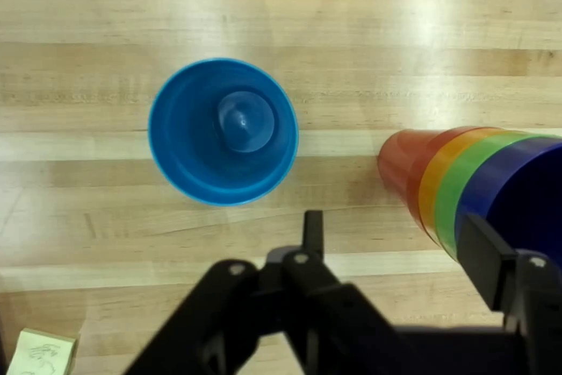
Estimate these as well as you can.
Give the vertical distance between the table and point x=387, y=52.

0.0 centimeters

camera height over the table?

39.3 centimeters

